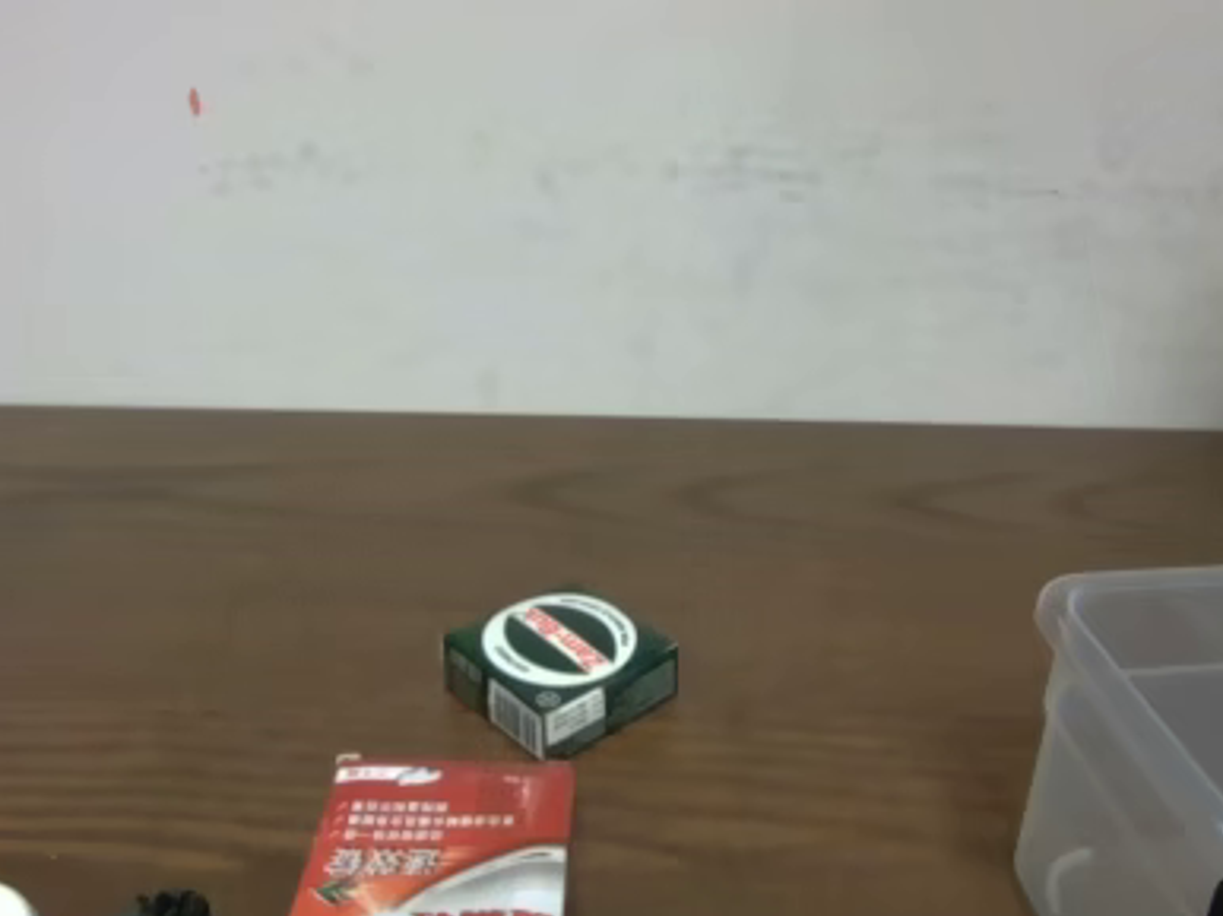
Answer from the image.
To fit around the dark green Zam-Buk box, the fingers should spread 71 mm.
